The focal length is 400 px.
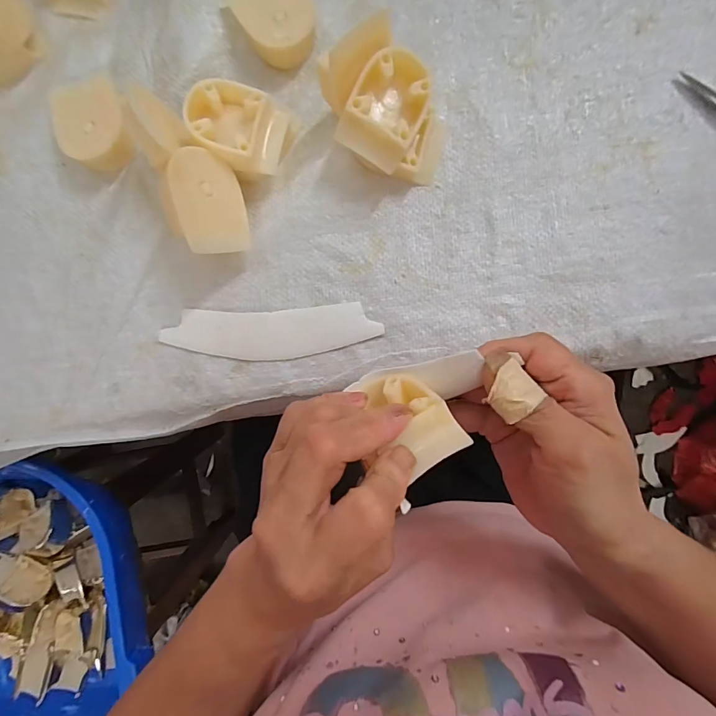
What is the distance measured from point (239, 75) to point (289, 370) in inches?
8.58

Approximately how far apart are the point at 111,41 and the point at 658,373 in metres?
1.154

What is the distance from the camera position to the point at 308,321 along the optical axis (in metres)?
0.287

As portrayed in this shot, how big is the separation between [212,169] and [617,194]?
277 millimetres

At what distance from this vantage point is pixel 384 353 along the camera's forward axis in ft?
0.940

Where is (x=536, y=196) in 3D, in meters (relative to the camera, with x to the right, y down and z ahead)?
(0.127, -0.115, 0.283)

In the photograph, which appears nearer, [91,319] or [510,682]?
[510,682]

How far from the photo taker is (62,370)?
293 mm

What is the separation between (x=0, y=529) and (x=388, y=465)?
54.4 centimetres

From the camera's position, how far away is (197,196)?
0.246 meters

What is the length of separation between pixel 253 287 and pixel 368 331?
9.0 centimetres

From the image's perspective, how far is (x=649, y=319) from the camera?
0.275 metres

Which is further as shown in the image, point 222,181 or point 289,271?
point 289,271

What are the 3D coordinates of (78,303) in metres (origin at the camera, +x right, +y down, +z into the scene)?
(-0.205, -0.040, 0.291)

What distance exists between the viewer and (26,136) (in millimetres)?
295

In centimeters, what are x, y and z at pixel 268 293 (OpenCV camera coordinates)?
(-6.5, -4.7, 29.1)

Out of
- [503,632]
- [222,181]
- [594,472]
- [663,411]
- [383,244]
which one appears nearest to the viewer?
[594,472]

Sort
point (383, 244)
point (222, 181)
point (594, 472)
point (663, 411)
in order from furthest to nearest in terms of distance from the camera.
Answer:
1. point (663, 411)
2. point (383, 244)
3. point (222, 181)
4. point (594, 472)

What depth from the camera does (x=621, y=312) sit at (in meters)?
0.276

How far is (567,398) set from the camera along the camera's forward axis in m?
0.181

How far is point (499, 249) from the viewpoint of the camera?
283 millimetres

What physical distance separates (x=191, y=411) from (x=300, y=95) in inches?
9.68
